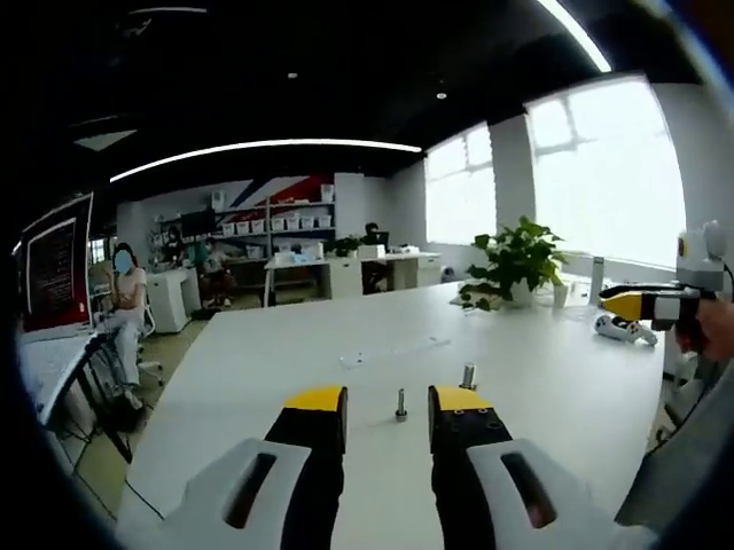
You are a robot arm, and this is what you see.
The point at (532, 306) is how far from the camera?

Approximately 83.6 cm.

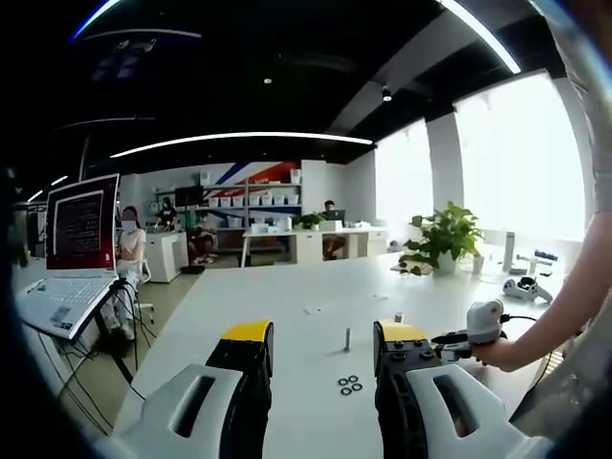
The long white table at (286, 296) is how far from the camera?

Approximately 68.6 cm.

